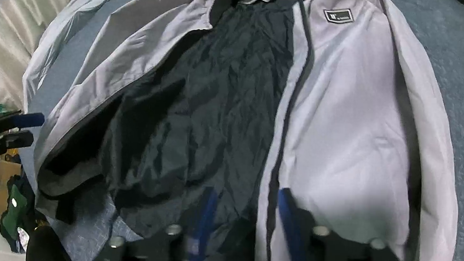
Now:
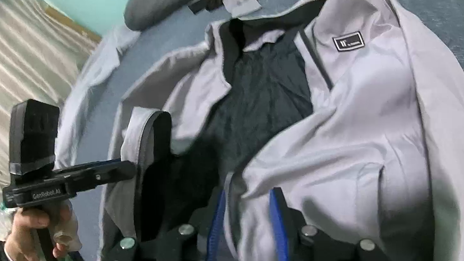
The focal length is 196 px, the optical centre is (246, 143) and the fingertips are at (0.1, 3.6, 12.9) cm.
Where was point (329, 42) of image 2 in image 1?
[320, 13]
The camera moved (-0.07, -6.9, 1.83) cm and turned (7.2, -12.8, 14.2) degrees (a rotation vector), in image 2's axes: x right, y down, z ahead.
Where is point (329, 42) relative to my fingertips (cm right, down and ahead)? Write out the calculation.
Same point in image 1: (320, 13)
Lens distortion: too large to triangulate
Depth by eye ≈ 23.9 cm
Right of the camera ≈ 12.1 cm
Down from the camera ≈ -14.7 cm
From the fingertips = (right, down, depth) - fingertips = (12.1, -14.7, 23.9) - (0.1, 3.6, 12.9) = (12.0, -18.3, 11.0) cm
Between the fingers? no
